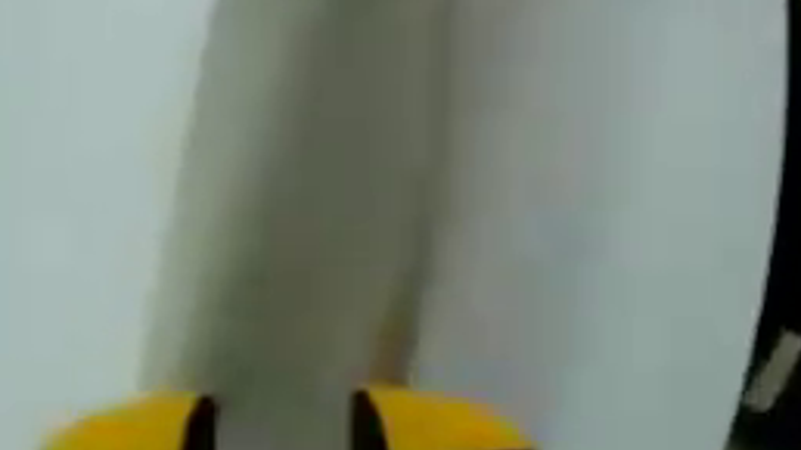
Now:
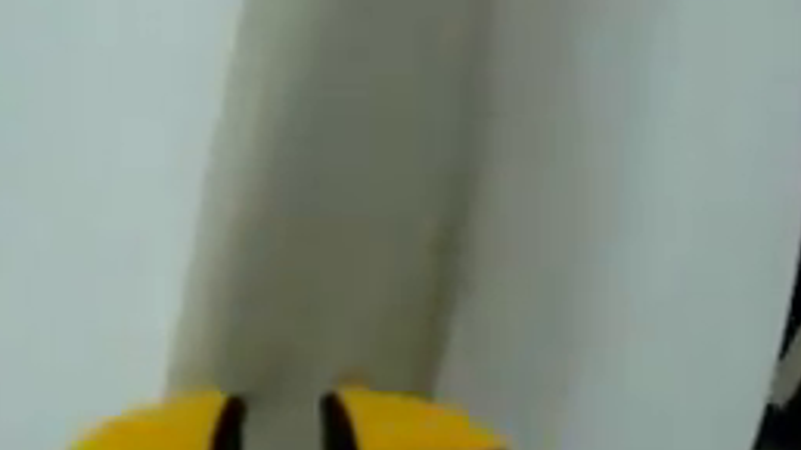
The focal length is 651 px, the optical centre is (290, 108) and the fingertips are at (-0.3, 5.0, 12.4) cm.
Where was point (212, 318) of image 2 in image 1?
[183, 328]
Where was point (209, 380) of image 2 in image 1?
[179, 382]
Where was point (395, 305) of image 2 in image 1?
[367, 319]
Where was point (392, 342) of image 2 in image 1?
[364, 353]
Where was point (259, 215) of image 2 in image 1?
[226, 243]
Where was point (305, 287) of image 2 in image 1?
[276, 301]
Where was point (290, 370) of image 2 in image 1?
[259, 377]
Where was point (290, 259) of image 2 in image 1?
[260, 275]
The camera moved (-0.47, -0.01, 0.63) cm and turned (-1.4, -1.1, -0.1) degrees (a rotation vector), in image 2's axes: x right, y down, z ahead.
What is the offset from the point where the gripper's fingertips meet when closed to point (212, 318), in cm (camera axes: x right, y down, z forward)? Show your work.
In image 1: (183, 328)
Lens distortion: too large to triangulate
Estimated depth ≈ 14.3 cm
Right of the camera ≈ -1.8 cm
Down from the camera ≈ 4.8 cm
From the fingertips = (right, down, depth) - fingertips = (-1.8, 4.8, 14.3) - (-0.3, 5.0, 12.4) = (-1.5, -0.2, 1.9) cm
Would closing now pinch that exact spot? no
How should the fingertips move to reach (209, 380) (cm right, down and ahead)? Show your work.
In image 1: (179, 382)
Lens distortion: too large to triangulate
Estimated depth ≈ 13.9 cm
Right of the camera ≈ -1.9 cm
Down from the camera ≈ 6.2 cm
From the fingertips = (right, down, depth) - fingertips = (-1.9, 6.2, 13.9) - (-0.3, 5.0, 12.4) = (-1.6, 1.2, 1.5) cm
Would closing now pinch that exact spot? maybe
